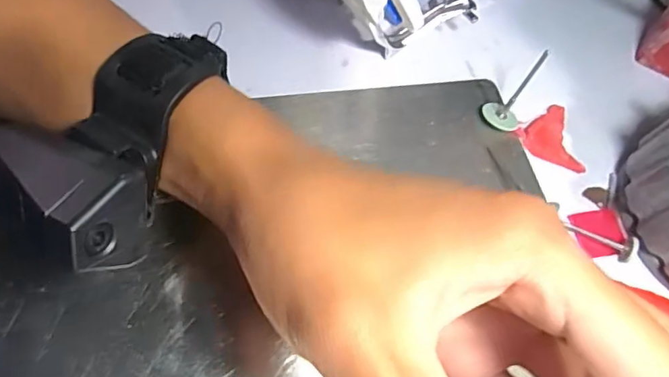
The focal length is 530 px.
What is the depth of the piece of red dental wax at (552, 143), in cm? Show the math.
Endpoints: (552, 105), (576, 174)
Actual size ≈ 3.9 cm
Size in pixels = √((576 - 552)² + (174 - 105)²) = 73 px
Depth = focal length · actual size / size in pixels = 530 · 3.9 / 73 = 28.3 cm
